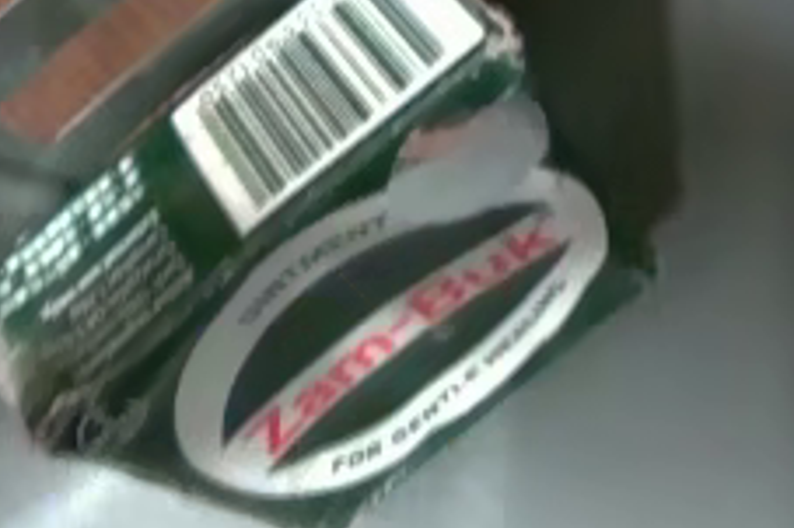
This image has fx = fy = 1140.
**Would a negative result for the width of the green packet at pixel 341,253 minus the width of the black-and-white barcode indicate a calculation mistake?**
Yes.

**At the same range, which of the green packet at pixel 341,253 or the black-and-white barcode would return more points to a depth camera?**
The green packet.

